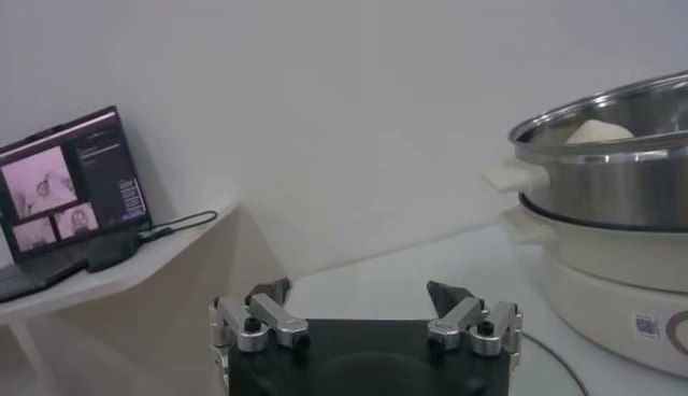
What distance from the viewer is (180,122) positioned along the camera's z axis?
727 millimetres

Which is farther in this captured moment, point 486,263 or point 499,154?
point 499,154

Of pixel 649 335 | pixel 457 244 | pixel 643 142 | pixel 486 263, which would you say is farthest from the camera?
pixel 457 244

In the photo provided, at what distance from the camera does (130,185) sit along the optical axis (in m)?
0.73

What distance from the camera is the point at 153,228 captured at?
0.67m

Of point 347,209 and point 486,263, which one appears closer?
point 486,263

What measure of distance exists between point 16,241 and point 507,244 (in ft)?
3.42

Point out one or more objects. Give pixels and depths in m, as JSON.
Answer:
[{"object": "steamer", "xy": [612, 161], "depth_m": 0.275}]

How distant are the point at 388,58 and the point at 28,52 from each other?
74.4cm

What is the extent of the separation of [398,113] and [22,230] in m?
0.87

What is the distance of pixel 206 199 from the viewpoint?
0.77 m

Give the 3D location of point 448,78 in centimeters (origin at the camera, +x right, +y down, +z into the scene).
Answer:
(18.8, -22.1, 64.3)

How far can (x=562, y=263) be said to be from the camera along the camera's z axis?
37.0 cm

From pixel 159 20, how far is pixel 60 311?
75.3 centimetres

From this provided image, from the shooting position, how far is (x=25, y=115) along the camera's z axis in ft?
2.51

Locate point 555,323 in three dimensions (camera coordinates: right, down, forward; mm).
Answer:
(246, 145, 412)

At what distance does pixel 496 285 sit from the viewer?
513mm

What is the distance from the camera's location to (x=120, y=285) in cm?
43.7
